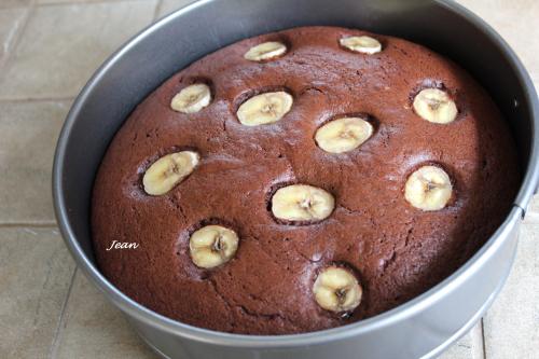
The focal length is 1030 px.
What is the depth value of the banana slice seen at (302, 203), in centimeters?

53.7

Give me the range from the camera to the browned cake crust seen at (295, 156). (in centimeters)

55.2

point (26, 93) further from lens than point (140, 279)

yes

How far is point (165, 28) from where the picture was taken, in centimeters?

64.1

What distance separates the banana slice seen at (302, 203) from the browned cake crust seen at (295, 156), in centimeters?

2.9

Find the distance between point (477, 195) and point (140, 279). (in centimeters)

18.2

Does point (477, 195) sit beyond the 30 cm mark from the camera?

yes

